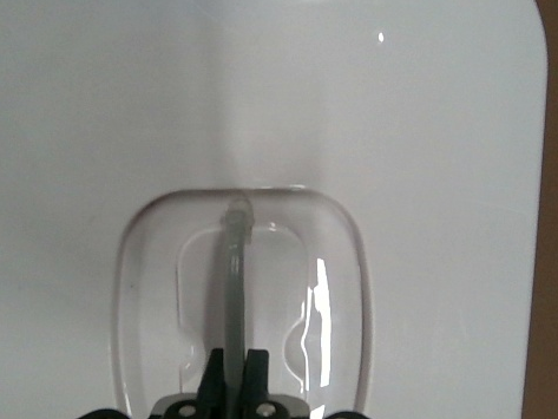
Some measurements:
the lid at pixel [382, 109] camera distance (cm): 15.7
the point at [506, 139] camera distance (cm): 16.6
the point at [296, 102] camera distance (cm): 15.3
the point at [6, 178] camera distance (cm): 14.7
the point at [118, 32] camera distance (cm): 14.4
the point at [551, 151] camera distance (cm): 19.3
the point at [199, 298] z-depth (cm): 15.9
